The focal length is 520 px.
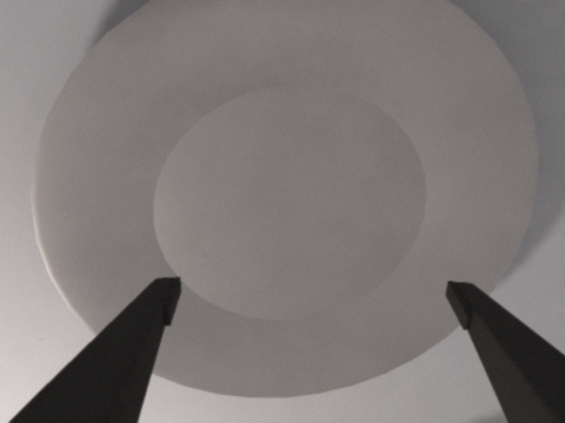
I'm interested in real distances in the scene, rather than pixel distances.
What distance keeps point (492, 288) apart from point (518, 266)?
0.031 m

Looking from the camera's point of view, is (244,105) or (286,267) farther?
(286,267)

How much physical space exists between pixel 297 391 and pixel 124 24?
0.236 meters

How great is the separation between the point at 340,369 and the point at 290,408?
62 mm

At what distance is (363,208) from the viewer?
27.6 centimetres

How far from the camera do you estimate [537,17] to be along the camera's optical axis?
0.236 m

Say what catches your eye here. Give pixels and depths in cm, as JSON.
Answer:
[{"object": "plate", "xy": [286, 183], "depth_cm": 26.3}]

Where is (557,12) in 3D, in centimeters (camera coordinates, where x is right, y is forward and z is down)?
(12.7, 23.6, -9.2)

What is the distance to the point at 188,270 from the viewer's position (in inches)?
11.21

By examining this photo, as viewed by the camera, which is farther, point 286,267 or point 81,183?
point 286,267

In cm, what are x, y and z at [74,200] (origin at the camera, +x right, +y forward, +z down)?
(-9.8, 24.4, -0.5)

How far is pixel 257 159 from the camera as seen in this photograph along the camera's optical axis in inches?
10.00

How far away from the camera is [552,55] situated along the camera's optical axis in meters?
0.247

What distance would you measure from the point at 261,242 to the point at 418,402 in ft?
0.620

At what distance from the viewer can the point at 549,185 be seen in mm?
286

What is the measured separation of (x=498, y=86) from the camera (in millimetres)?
234

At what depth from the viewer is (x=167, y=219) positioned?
26.6cm
